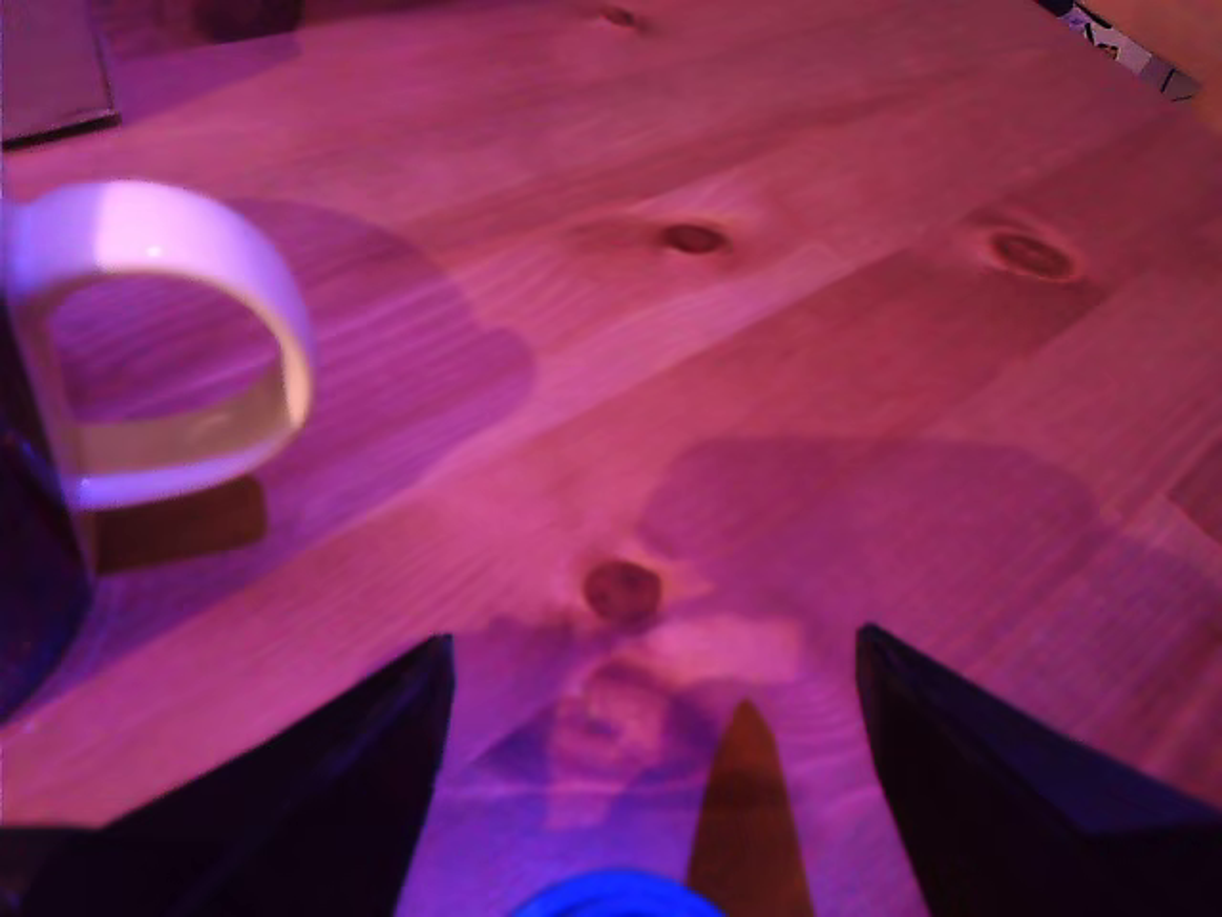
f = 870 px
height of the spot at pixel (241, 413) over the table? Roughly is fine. 3 cm
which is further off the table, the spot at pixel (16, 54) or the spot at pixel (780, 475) the spot at pixel (16, 54)
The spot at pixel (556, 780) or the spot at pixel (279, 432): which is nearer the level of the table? the spot at pixel (556, 780)
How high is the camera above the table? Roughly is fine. 14 cm
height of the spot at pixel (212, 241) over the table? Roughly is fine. 7 cm
